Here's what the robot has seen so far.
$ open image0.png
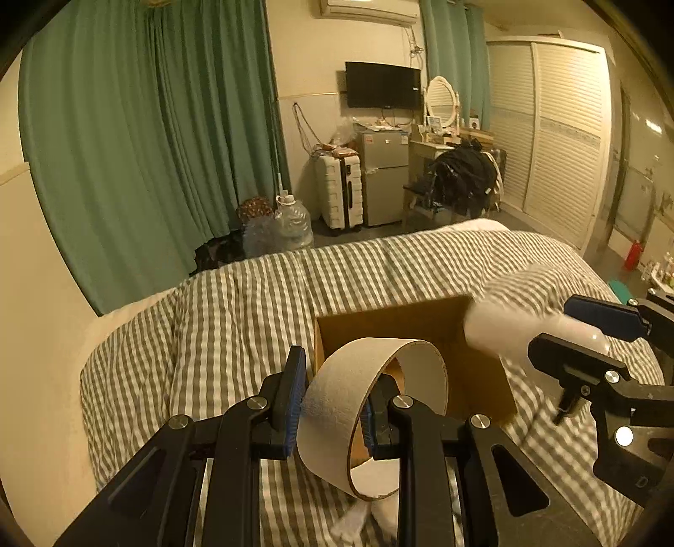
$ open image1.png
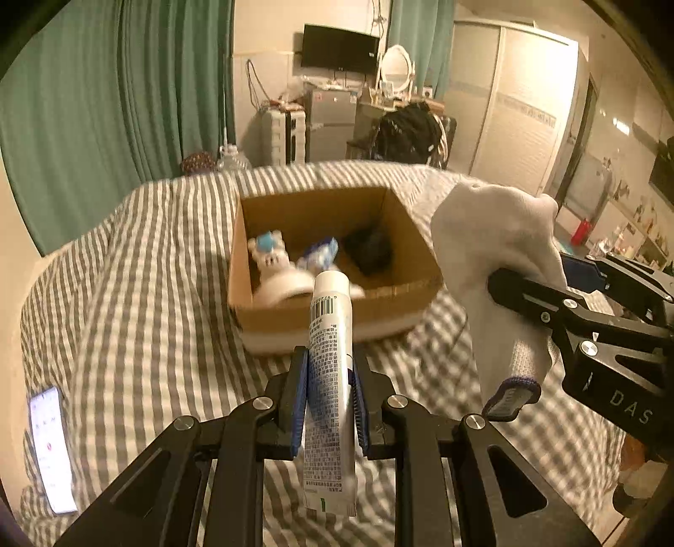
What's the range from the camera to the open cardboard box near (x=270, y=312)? Looking through the camera, the open cardboard box near (x=270, y=312) is about 220 mm away.
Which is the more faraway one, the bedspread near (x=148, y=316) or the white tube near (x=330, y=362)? Between the bedspread near (x=148, y=316) and the white tube near (x=330, y=362), the more distant from the lens is the bedspread.
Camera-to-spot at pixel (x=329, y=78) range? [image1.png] The distance from the camera to the spot at pixel (x=329, y=78) comes out to 1723 mm.
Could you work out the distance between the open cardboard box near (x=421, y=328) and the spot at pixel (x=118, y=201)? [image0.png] A straight line from the open cardboard box near (x=421, y=328) to the spot at pixel (x=118, y=201) would be 1274 mm long.
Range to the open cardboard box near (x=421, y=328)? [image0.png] The open cardboard box near (x=421, y=328) lies at roughly 358 mm from the camera.
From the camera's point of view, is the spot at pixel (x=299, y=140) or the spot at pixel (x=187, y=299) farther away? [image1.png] Out of the spot at pixel (x=187, y=299) and the spot at pixel (x=299, y=140), the one further from the camera is the spot at pixel (x=299, y=140).
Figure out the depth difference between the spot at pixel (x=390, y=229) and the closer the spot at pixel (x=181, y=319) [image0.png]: The depth gap between the spot at pixel (x=181, y=319) and the farther spot at pixel (x=390, y=229) is 1646 mm.
